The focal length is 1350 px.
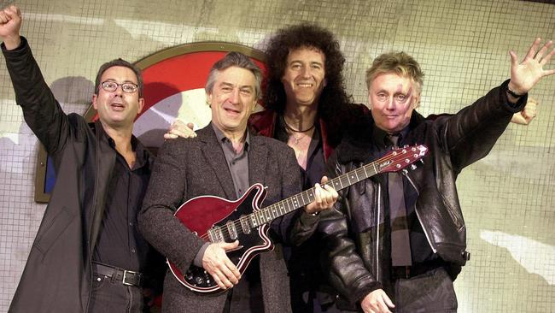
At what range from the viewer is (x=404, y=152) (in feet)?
20.2

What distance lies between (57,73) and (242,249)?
10.3ft

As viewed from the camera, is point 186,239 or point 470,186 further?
point 470,186

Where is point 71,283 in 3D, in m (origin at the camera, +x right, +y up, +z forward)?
(-0.96, -0.59, 6.30)

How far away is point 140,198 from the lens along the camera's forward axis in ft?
23.4

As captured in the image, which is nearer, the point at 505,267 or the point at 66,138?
the point at 66,138

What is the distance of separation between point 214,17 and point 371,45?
118cm

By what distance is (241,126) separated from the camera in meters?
6.81

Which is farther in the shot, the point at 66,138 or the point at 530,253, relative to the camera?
the point at 530,253

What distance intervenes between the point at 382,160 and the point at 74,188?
154cm

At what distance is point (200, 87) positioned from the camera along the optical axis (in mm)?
9062

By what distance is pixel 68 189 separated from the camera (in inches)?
259

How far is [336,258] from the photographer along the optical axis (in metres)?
6.64

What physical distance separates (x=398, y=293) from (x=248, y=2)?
11.1 ft

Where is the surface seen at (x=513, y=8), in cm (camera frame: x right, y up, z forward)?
(171, 107, 977)

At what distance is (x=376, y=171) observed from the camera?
243 inches

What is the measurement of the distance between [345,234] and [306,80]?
1726mm

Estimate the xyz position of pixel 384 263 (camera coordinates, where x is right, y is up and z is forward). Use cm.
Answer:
(52, -52, 660)

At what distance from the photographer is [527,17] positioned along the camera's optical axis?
32.2ft

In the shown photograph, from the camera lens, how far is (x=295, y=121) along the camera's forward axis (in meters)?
8.35

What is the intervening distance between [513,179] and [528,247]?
50 centimetres
